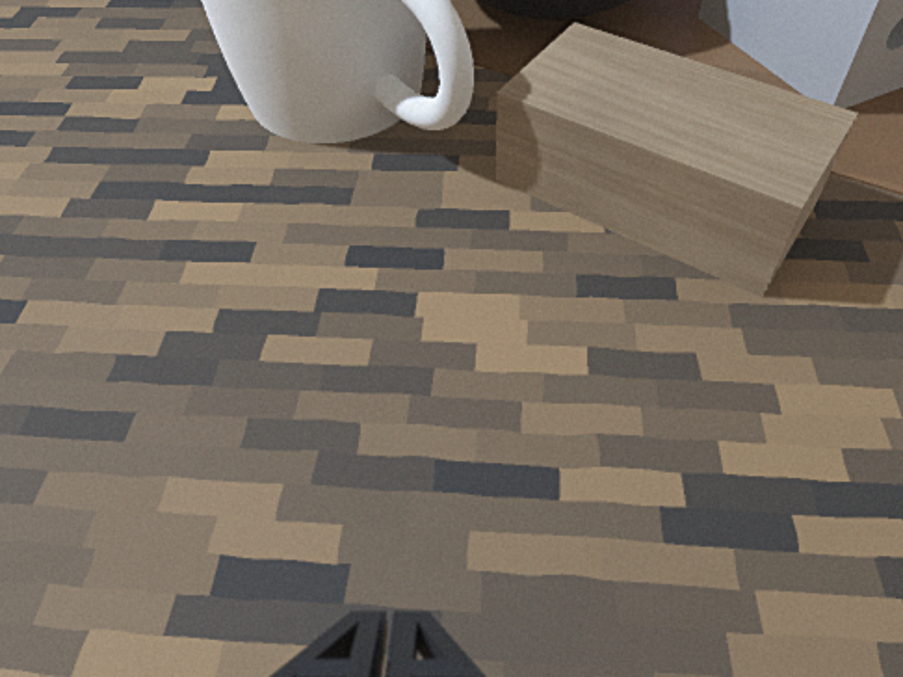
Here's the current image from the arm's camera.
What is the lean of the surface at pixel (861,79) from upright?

0°

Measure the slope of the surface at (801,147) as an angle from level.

0°

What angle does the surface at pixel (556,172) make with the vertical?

0°

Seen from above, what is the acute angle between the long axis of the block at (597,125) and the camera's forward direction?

51°

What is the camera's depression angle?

53°

